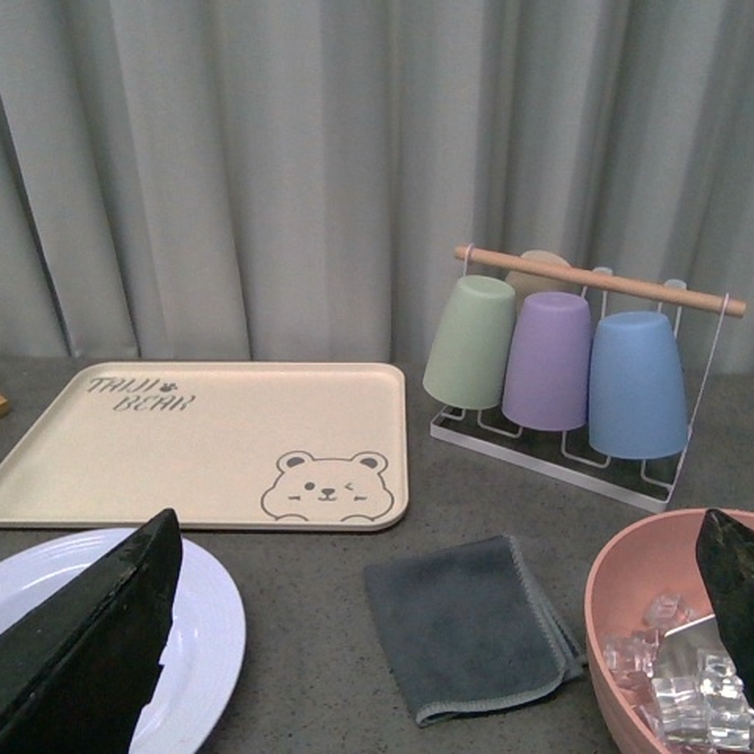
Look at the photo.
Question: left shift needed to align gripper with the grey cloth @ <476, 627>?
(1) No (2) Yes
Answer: (1) No

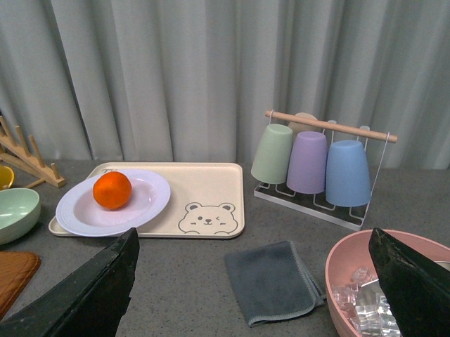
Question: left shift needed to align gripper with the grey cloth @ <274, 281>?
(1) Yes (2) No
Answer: (2) No

